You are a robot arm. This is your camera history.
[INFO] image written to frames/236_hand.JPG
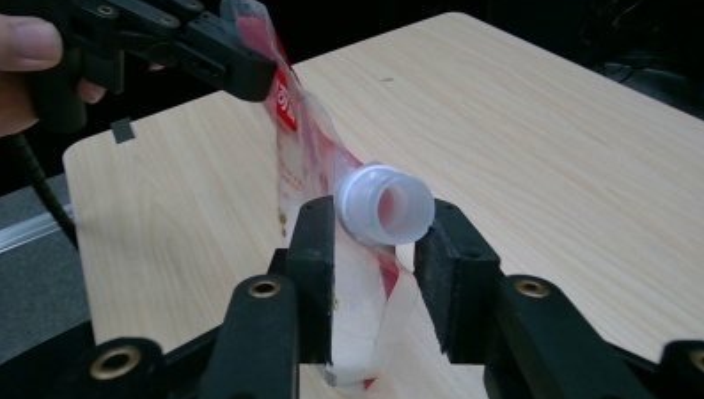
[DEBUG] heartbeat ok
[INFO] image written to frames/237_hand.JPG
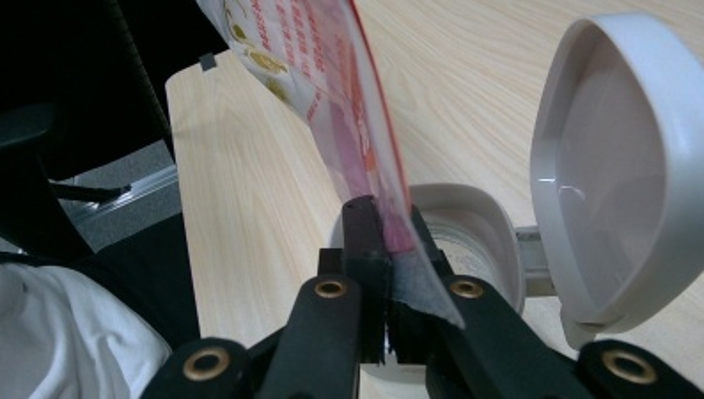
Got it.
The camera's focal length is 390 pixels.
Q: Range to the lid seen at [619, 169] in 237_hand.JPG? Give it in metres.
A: Around 0.10 metres
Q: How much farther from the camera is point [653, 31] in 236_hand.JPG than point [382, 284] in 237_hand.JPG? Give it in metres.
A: 1.50 metres
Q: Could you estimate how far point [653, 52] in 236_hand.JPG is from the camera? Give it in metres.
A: Around 1.59 metres
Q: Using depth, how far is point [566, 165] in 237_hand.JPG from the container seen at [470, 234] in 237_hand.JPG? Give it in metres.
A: Around 0.05 metres
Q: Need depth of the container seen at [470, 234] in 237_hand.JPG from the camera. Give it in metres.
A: Around 0.18 metres
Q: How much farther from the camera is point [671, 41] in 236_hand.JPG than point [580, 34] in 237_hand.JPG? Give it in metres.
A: 1.39 metres
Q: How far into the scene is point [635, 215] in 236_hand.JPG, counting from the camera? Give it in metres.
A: Around 0.33 metres
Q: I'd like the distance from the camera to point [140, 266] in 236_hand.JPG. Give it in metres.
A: Around 0.31 metres
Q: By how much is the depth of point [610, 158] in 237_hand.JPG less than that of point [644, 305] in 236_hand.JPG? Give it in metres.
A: 0.17 metres
